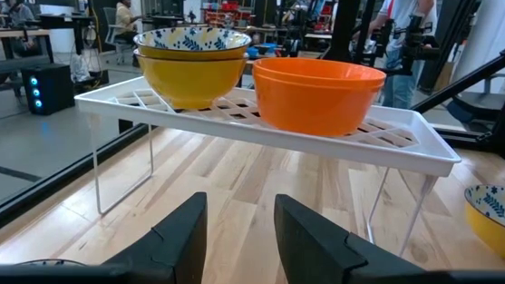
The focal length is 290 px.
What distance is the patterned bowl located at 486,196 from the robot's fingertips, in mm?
The separation between the fingertips and the patterned bowl located at 486,196 measures 438 millimetres.

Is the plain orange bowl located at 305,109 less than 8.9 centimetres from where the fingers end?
No.

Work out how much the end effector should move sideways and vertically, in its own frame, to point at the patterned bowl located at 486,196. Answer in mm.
Aligning the claw with the patterned bowl located at 486,196 in the gripper frame takes 340 millimetres right and 123 millimetres down.

